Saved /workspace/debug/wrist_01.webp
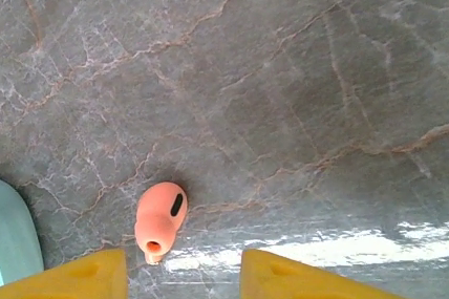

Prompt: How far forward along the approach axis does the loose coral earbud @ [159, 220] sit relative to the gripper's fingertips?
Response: The forward distance from the fingertips along the gripper's pointing direction to the loose coral earbud @ [159, 220] is 2.6cm.

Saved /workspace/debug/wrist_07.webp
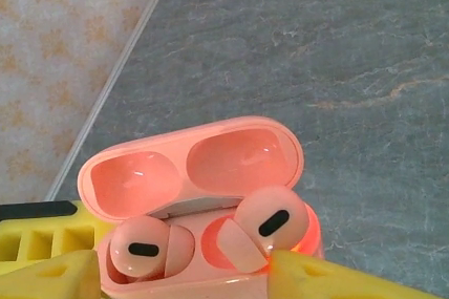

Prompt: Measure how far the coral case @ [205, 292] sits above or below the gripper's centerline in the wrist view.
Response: In the end effector's frame, the coral case @ [205, 292]'s up/down displacement from the approach line is 1.2cm down.

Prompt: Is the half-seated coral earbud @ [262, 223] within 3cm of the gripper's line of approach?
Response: Yep.

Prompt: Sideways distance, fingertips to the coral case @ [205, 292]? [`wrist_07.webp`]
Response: Relative to the jaws, the side-to-side position of the coral case @ [205, 292] is 0.5cm to the right.

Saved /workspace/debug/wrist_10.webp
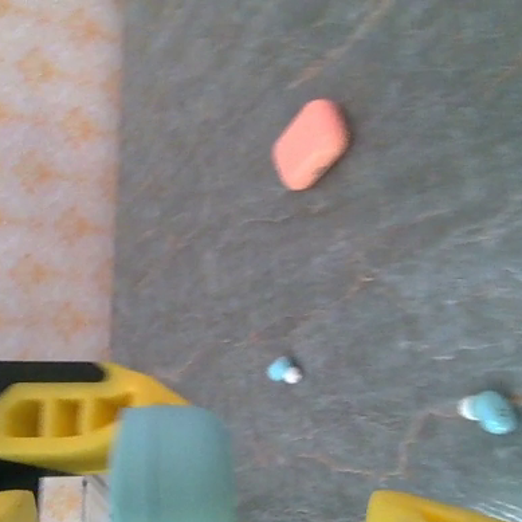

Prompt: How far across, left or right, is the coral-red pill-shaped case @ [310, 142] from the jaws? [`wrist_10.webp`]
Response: Laterally, the coral-red pill-shaped case @ [310, 142] lies away from the gripper tips by 7.5cm to the right.

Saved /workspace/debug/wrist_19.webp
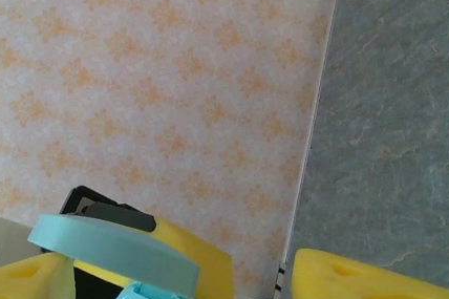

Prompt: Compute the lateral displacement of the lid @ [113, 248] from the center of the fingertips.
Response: The lateral offset of the lid @ [113, 248] from the gripper fingertips is 1.6cm to the left.

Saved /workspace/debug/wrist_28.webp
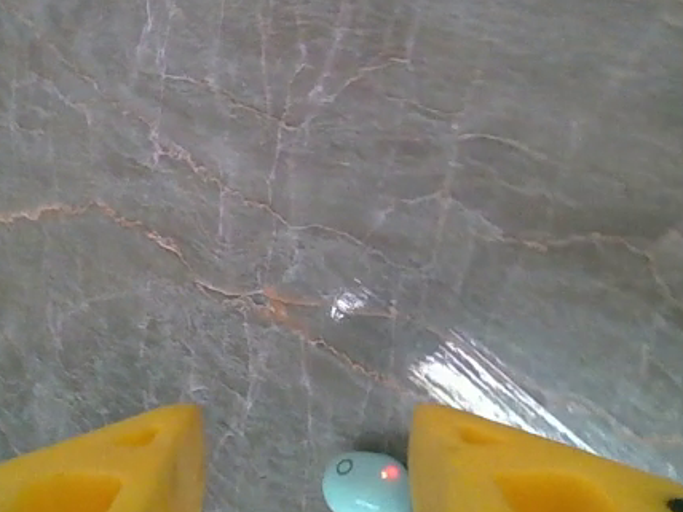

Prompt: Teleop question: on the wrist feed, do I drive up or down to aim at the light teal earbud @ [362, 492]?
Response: To aim directly at the light teal earbud @ [362, 492], the end effector must shift, in its own camera frame, down.

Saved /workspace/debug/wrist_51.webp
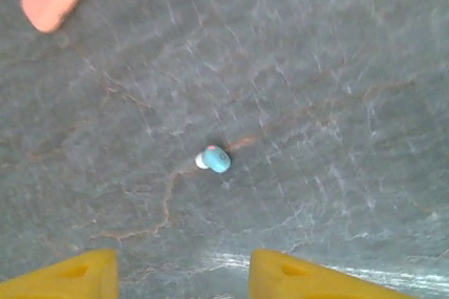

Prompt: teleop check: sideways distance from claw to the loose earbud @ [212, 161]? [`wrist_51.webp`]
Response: To line the gripper up with the loose earbud @ [212, 161], it needs to move 2.1cm to the right.

